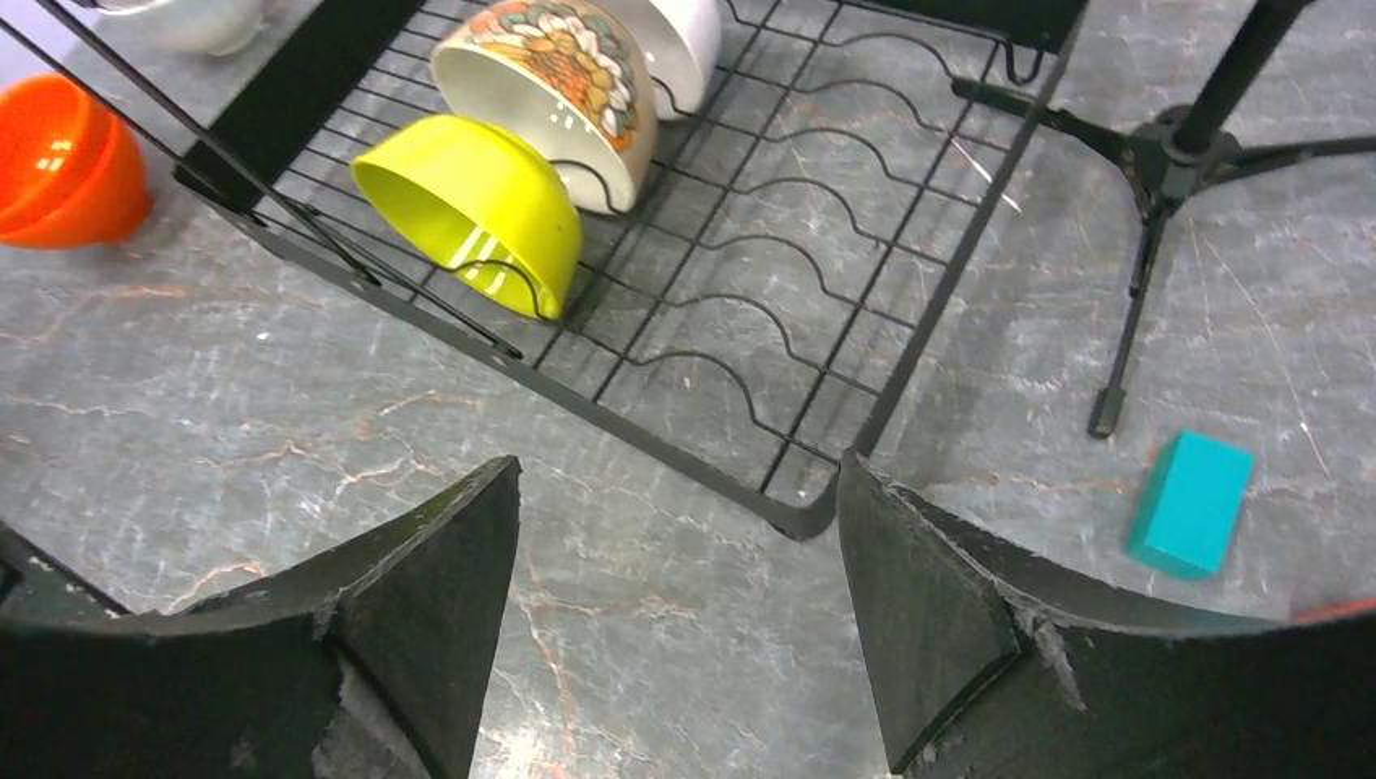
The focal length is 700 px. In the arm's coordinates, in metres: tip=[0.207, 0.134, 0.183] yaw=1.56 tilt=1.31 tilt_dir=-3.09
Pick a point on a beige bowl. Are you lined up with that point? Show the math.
Beige bowl: pixel (542, 73)
Where the gripper would land, going straight down: (766, 590)
Error right in the picture ≈ -0.071 m
Error up in the picture ≈ 0.193 m
Picture right, in the arm's axes = (cos(yaw), sin(yaw)) = (cos(1.56), sin(1.56)) = (0.011, 1.000)
Picture up, in the arm's axes = (-sin(yaw), cos(yaw)) = (-1.000, 0.011)
Move = error right · picture right + error up · picture up = -0.071 · (0.011, 1.000) + 0.193 · (-1.000, 0.011) = (-0.194, -0.069) m
Target = tip + move = (0.207, 0.134) + (-0.194, -0.069) = (0.013, 0.065) m
Distance to move = √((-0.194)² + (-0.069)²) = 0.206 m
Lined up (within 0.02 m)? 0.206 ≥ 0.02, so no
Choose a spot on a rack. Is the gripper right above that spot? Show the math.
Rack: pixel (732, 348)
Where the gripper would land, going straight down: (766, 590)
Error right in the picture ≈ -0.011 m
Error up in the picture ≈ 0.118 m
Picture right, in the arm's axes = (cos(yaw), sin(yaw)) = (cos(1.56), sin(1.56)) = (0.011, 1.000)
Picture up, in the arm's axes = (-sin(yaw), cos(yaw)) = (-1.000, 0.011)
Move = error right · picture right + error up · picture up = -0.011 · (0.011, 1.000) + 0.118 · (-1.000, 0.011) = (-0.118, -0.010) m
Target = tip + move = (0.207, 0.134) + (-0.118, -0.010) = (0.089, 0.124) m
Distance to move = √((-0.118)² + (-0.010)²) = 0.118 m
Lined up (within 0.02 m)? 0.118 ≥ 0.02, so no
